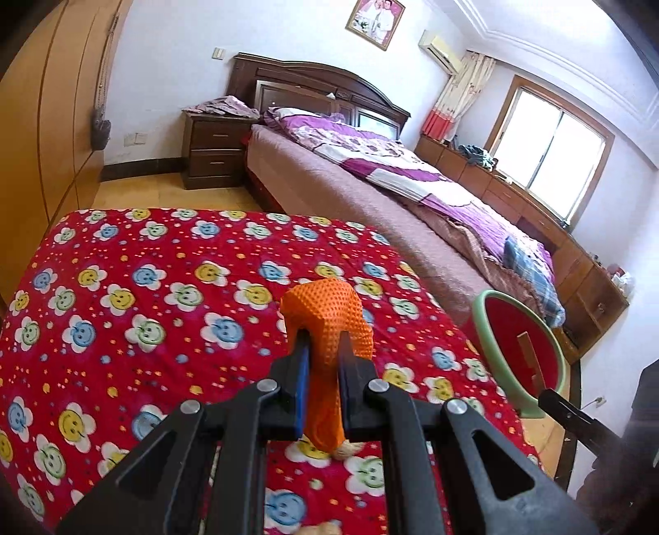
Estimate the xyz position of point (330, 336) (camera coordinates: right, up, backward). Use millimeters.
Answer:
(1, -27, -105)

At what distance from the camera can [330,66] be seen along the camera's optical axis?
5.367 ft

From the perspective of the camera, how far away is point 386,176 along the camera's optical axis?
1.067 meters

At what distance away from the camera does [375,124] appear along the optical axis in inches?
91.56

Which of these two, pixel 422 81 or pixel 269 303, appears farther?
pixel 422 81

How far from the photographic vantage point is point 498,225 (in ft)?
4.403

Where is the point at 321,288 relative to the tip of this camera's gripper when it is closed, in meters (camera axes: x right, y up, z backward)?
(-0.002, 0.027, 0.010)

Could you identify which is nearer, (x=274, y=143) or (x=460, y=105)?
(x=274, y=143)

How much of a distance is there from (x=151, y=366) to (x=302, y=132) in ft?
4.970

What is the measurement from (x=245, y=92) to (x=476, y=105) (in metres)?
3.033

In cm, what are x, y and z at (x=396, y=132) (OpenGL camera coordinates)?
(80.9, 163.2, -256.1)

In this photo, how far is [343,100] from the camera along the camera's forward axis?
1.958m

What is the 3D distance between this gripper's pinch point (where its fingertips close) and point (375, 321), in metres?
0.163

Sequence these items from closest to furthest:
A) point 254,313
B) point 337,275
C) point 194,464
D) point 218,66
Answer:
point 194,464, point 254,313, point 337,275, point 218,66

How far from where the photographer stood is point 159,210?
1.002 feet

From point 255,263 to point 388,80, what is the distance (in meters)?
2.792

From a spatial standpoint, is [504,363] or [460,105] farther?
[460,105]

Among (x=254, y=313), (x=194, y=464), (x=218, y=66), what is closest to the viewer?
(x=194, y=464)

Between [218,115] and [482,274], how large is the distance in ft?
5.390

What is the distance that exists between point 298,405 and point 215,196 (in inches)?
65.89

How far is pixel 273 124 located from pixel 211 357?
166.2 centimetres

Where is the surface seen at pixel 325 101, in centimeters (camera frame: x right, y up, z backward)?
(-1.0, 145.2, -181.1)

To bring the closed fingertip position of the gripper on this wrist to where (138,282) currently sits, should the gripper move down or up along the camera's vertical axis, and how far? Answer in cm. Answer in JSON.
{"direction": "up", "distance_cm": 2.4}

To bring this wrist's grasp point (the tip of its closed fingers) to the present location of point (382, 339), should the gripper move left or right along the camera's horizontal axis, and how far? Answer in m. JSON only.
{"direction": "right", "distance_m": 0.060}

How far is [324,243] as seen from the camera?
37.2 centimetres

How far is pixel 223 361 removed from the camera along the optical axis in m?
0.187

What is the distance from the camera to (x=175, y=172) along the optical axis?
1.558 metres
